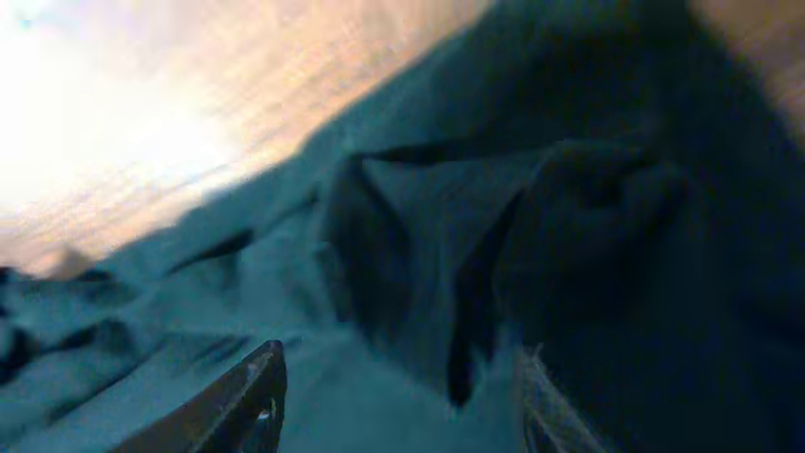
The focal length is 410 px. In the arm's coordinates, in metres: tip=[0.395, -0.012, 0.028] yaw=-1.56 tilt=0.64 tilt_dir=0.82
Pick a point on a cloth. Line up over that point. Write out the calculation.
Cloth: at (544, 203)
Spot straight below the gripper: (445, 343)
Gap right in the picture: about 0.026 m
Gap up in the picture: about 0.042 m
Picture right, in the arm's axes = (cos(yaw), sin(yaw)) = (cos(-1.56), sin(-1.56)) = (0.011, -1.000)
Picture up, in the arm's axes = (-sin(yaw), cos(yaw)) = (1.000, 0.011)
Move = gap right * picture right + gap up * picture up = 0.026 * (0.011, -1.000) + 0.042 * (1.000, 0.011) = (0.042, -0.026) m
Target = tip + move = (0.395, -0.012) + (0.042, -0.026) = (0.437, -0.038) m
Distance to move = sqrt(0.042^2 + (-0.026)^2) = 0.049 m
Lined up to begin with (within 0.02 m)? 0.049 >= 0.02, so no
